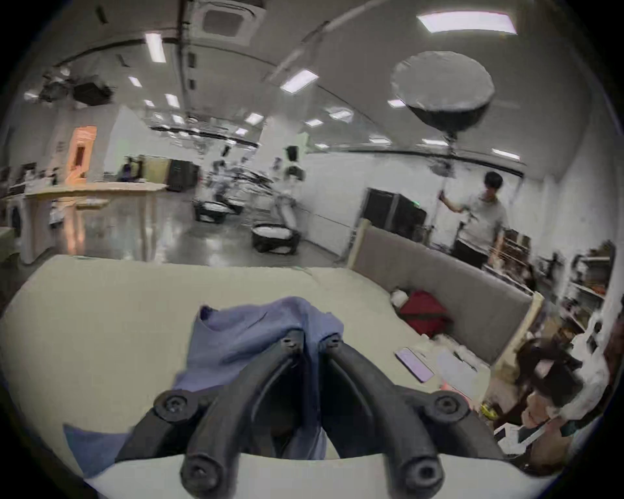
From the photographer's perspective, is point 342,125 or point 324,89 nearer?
point 324,89

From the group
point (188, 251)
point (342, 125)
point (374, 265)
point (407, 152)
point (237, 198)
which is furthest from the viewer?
point (342, 125)

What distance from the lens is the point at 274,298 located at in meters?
0.740

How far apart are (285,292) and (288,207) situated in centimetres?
190.5

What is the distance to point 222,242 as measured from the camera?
97.77 inches

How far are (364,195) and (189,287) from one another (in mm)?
2594

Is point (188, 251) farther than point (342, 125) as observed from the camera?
No

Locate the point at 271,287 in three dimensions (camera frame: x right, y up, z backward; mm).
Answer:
(-188, -172, -823)

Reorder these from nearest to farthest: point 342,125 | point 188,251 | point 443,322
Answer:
point 443,322
point 188,251
point 342,125

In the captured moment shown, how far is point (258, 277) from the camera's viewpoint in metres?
0.890

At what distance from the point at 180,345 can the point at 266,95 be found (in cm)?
819.5

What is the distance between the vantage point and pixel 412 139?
233.89 inches

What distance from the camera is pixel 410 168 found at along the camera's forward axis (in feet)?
19.938

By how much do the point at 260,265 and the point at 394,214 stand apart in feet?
10.643

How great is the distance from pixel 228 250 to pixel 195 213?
1454 millimetres

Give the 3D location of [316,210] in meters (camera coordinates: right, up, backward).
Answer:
(0.080, 0.728, -3.350)

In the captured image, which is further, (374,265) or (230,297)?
(374,265)

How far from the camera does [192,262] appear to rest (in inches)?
67.06

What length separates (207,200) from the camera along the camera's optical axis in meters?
3.157

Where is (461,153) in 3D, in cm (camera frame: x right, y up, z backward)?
(512.4, 332.7, -437.3)

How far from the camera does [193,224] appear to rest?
2.933 m

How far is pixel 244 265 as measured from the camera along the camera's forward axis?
6.493ft

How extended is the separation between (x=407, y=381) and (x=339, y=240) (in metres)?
2.633
